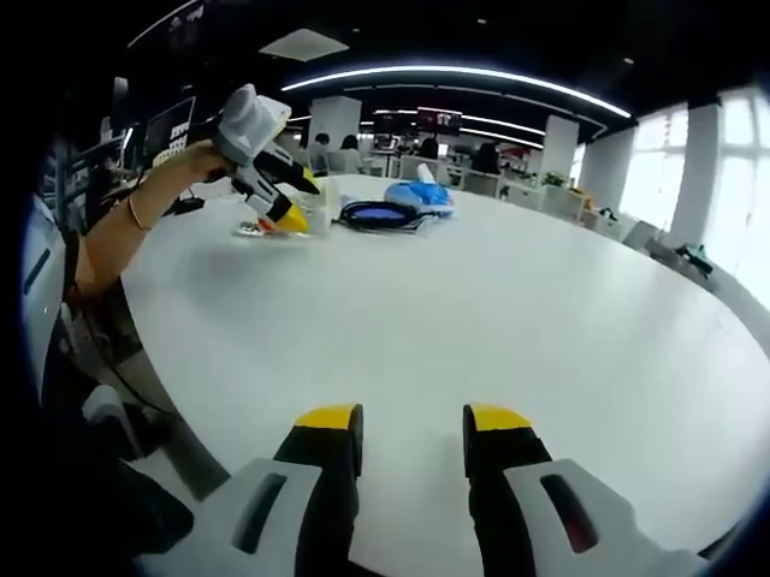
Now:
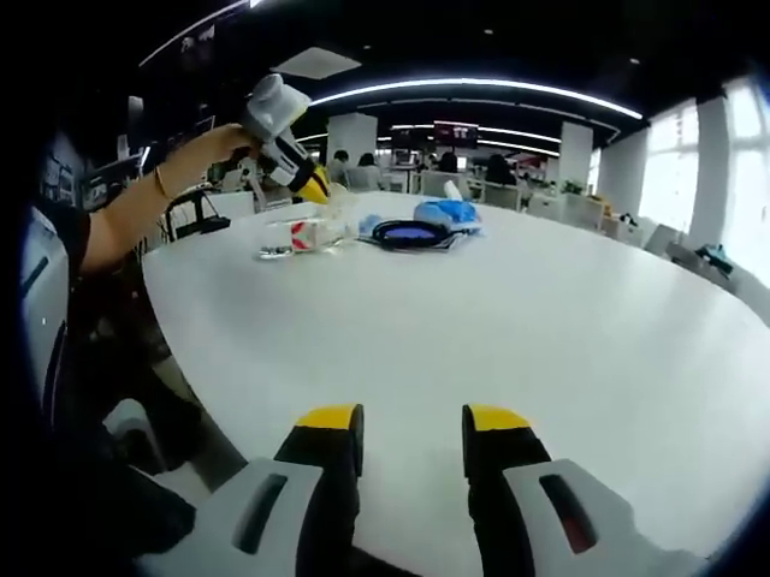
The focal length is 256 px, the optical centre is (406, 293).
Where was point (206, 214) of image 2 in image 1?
[181, 197]
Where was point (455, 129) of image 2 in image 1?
[438, 116]
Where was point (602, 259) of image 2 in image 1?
[577, 248]
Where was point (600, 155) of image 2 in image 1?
[585, 150]
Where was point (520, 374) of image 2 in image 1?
[478, 357]
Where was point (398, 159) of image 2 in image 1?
[380, 143]
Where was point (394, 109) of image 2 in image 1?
[378, 94]
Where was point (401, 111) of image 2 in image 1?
[385, 96]
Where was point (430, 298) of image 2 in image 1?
[391, 278]
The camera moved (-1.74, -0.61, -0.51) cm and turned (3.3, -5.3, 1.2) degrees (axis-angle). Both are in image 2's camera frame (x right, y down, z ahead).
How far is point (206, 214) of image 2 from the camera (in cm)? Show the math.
Same point in image 1: (181, 197)
Lens distortion: too large to triangulate
Depth by eye ≈ 155.2 cm
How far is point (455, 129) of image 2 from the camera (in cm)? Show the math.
Same point in image 1: (438, 116)
Lens distortion: too large to triangulate
Depth by eye ≈ 333.0 cm
